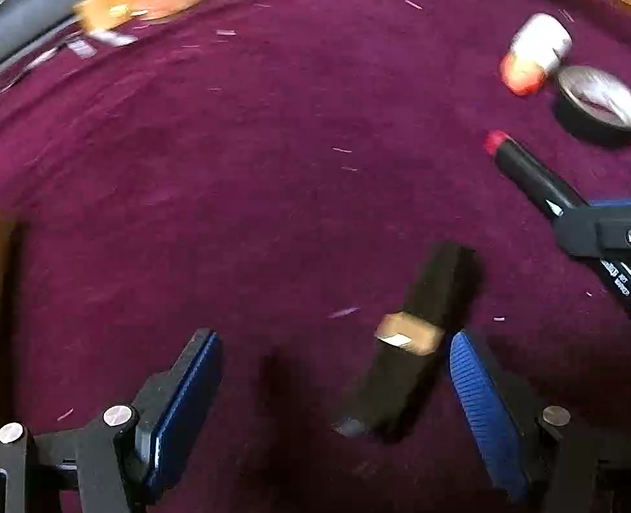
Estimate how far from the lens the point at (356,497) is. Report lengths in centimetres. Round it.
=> About 11 cm.
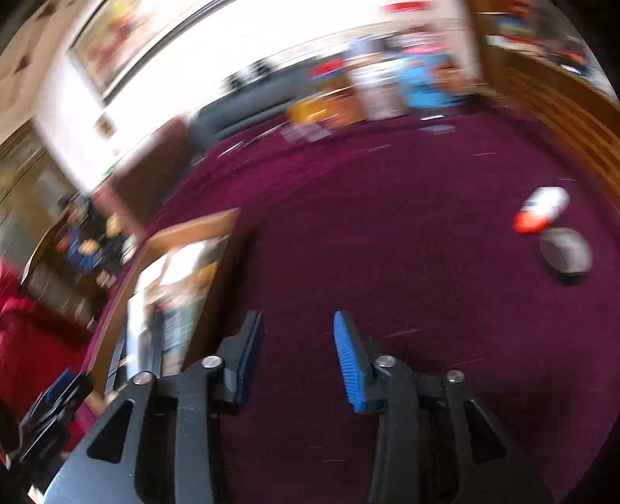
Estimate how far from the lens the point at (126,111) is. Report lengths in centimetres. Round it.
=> About 146 cm.
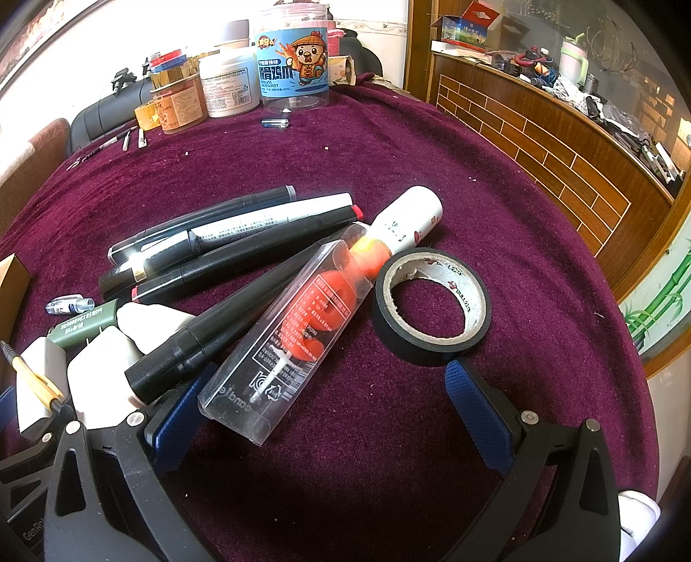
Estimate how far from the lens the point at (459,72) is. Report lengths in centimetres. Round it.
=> About 72 cm.
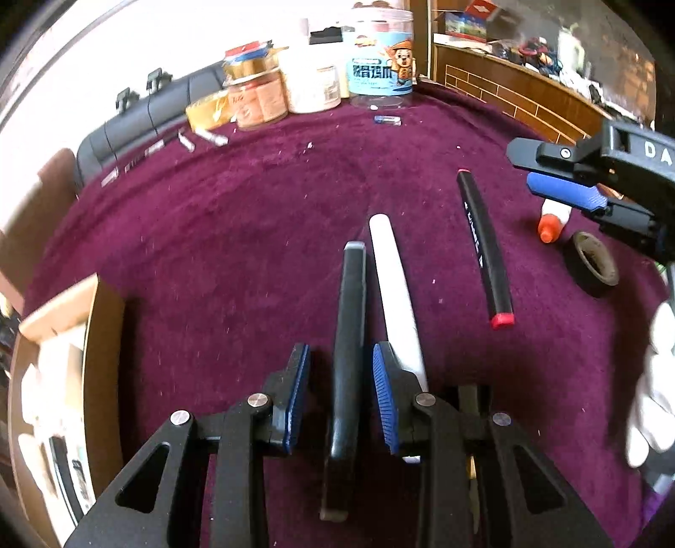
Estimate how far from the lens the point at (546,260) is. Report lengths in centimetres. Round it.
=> About 15 cm.
